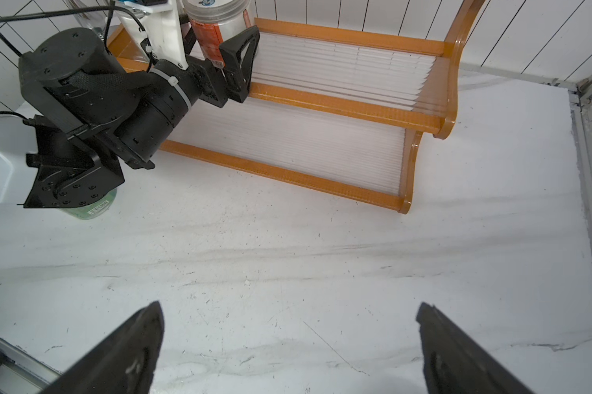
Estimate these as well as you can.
right of the claw: the seed container at pixel (214,13)?
Answer:
No
wrist view, fingers at the seed container at pixel (214,13), up or down?
Answer:
Up
Along the approach vector, what's the offset from the TCP to the seed container at pixel (214,13)? Roughly is fine.
Answer:
About 11 in
